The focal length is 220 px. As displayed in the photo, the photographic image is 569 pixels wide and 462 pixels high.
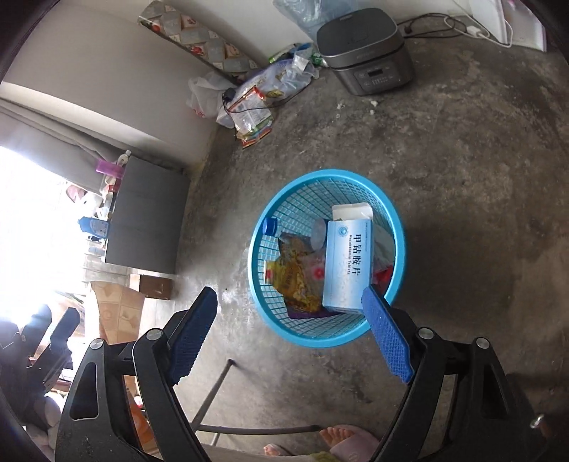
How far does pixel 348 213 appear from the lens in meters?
0.339

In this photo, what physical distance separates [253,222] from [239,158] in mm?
328

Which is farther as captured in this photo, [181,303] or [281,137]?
[181,303]

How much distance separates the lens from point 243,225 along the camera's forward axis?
29.39 inches

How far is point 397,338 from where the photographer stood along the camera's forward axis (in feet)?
0.241

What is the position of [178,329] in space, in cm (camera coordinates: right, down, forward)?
(-4.9, 4.1, 7.8)

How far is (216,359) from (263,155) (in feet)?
2.632

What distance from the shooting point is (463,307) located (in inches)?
12.13

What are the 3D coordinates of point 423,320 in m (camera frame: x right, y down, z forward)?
(0.261, 0.173, 0.355)

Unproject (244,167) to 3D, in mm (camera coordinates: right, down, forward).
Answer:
(-188, -263, 823)

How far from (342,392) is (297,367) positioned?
0.464 feet

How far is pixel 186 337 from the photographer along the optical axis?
0.079m

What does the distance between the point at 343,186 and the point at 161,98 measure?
109.8cm

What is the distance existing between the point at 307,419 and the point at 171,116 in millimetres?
1382

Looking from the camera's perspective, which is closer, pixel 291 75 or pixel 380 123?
pixel 380 123

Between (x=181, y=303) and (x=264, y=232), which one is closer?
(x=264, y=232)

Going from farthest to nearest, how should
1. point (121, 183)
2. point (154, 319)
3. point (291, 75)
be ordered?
point (154, 319)
point (121, 183)
point (291, 75)

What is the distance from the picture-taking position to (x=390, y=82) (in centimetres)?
43.8

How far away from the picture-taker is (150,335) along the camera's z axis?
0.230ft

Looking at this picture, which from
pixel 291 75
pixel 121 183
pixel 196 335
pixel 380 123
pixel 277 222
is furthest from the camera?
pixel 121 183

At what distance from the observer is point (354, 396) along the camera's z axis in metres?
0.394

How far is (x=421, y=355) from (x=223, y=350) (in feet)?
2.616

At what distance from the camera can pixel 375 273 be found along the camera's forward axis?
306mm
